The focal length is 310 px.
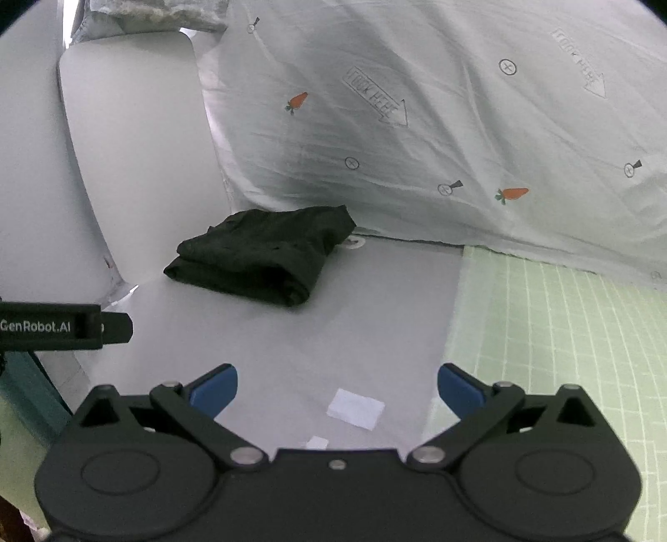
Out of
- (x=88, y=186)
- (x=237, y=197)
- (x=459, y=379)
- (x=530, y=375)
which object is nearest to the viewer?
(x=459, y=379)

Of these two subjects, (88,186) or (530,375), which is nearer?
(530,375)

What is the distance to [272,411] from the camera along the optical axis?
0.349 m

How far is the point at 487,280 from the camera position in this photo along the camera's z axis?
53.2 centimetres

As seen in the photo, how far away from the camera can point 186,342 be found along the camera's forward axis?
0.459m

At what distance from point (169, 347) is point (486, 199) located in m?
0.604

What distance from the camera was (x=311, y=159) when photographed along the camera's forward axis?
62.0 centimetres

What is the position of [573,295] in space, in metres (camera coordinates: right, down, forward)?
(0.459, 0.007, 0.473)

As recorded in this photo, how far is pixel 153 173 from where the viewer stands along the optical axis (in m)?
0.618

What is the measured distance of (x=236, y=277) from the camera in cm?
54.2

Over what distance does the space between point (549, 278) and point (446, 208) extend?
0.259 metres

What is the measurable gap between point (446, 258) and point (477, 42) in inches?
16.64

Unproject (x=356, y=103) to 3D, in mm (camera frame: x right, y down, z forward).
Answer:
(38, -352, 502)

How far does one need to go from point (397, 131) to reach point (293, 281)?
1.056 feet

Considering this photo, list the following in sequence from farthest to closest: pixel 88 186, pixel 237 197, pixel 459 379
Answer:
pixel 237 197
pixel 88 186
pixel 459 379

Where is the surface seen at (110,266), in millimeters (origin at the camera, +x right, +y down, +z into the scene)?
(-520, -59, 579)

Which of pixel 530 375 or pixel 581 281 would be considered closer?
pixel 530 375

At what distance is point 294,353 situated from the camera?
1.407 ft

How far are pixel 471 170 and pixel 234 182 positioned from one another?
587mm

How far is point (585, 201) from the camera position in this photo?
404 millimetres

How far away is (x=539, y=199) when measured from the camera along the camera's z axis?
1.479ft

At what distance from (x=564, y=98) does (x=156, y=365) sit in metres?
0.768

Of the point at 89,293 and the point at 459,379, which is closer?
the point at 459,379
